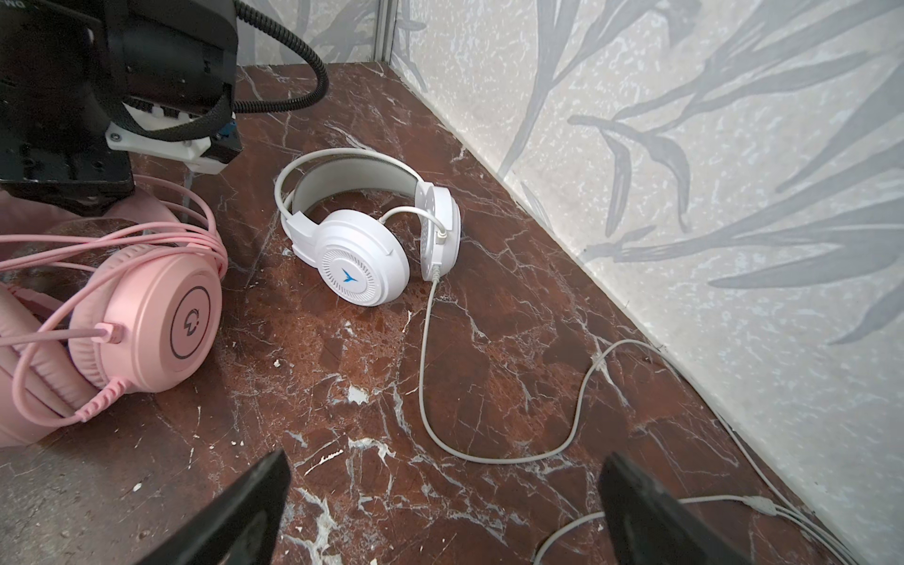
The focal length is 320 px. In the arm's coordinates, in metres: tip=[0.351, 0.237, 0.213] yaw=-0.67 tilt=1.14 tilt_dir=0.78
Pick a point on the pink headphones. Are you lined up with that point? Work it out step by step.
Pink headphones: pixel (146, 309)
Spot straight below the gripper: (370, 517)
Error right in the picture ≈ -0.158 m
Error up in the picture ≈ 0.092 m
Picture right, in the arm's axes = (cos(yaw), sin(yaw)) = (cos(-0.67), sin(-0.67)) = (0.784, -0.621)
Picture up, in the arm's axes = (-sin(yaw), cos(yaw)) = (0.621, 0.784)
Move = error right × picture right + error up × picture up = -0.158 × (0.784, -0.621) + 0.092 × (0.621, 0.784) = (-0.067, 0.170) m
New position = tip + move = (0.351, 0.237) + (-0.067, 0.170) = (0.284, 0.407) m
Distance to move = √((-0.067)² + 0.170²) = 0.183 m
Lined up (within 0.02 m)? 0.183 ≥ 0.02, so no
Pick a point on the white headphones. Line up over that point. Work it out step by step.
White headphones: pixel (356, 254)
Spot straight below the gripper: (370, 517)
Error right in the picture ≈ -0.043 m
Error up in the picture ≈ 0.173 m
Picture right, in the arm's axes = (cos(yaw), sin(yaw)) = (cos(-0.67), sin(-0.67)) = (0.784, -0.621)
Picture up, in the arm's axes = (-sin(yaw), cos(yaw)) = (0.621, 0.784)
Move = error right × picture right + error up × picture up = -0.043 × (0.784, -0.621) + 0.173 × (0.621, 0.784) = (0.074, 0.162) m
New position = tip + move = (0.351, 0.237) + (0.074, 0.162) = (0.425, 0.399) m
Distance to move = √(0.074² + 0.162²) = 0.178 m
Lined up already (within 0.02 m)? 0.178 ≥ 0.02, so no
